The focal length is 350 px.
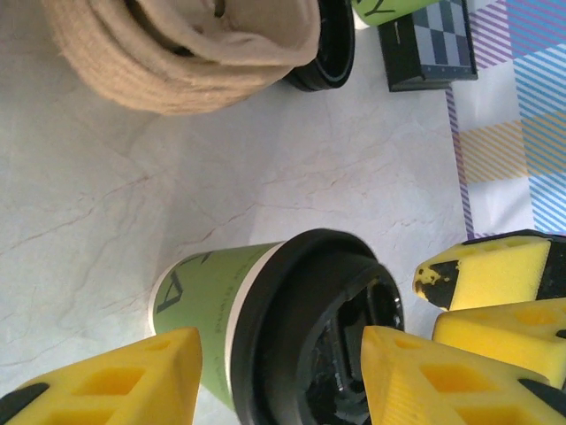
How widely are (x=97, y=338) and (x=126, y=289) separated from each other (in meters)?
0.03

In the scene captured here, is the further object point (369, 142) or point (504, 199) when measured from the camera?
point (504, 199)

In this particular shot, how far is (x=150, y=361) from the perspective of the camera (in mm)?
71

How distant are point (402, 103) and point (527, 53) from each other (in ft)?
0.78

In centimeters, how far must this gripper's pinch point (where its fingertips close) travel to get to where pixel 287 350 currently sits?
1.6

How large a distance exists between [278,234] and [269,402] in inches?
6.59

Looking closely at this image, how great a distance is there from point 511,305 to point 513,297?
6.1 cm

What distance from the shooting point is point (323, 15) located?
283 millimetres

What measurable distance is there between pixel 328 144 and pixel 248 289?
0.22 meters

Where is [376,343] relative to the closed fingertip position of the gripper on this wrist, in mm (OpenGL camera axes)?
(22, 5, 11)

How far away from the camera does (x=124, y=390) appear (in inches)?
2.79

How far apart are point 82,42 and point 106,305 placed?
0.13 meters

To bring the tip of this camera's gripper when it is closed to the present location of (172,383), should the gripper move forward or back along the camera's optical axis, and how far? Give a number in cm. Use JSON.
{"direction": "back", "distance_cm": 2.2}

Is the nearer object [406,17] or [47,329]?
[47,329]

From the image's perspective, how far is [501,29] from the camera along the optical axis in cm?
50.7

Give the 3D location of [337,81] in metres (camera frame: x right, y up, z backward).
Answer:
(0.047, 0.104, -0.275)

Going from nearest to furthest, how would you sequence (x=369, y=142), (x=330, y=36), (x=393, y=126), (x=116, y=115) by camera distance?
1. (x=116, y=115)
2. (x=330, y=36)
3. (x=369, y=142)
4. (x=393, y=126)

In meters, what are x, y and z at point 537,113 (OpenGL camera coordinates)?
(0.377, 0.145, -0.500)

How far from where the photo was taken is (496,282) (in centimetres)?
16.8

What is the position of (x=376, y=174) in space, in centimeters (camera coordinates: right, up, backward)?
(10.5, 4.1, -37.2)

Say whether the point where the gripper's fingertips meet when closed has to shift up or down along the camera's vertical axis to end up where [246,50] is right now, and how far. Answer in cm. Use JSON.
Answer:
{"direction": "up", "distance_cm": 9.6}

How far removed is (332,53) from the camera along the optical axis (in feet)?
0.96

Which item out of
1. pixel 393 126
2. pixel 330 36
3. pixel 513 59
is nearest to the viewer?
pixel 330 36

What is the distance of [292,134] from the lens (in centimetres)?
28.8

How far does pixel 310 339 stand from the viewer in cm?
10.6

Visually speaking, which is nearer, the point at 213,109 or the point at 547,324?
the point at 547,324

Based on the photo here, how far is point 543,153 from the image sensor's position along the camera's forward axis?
50.6 centimetres
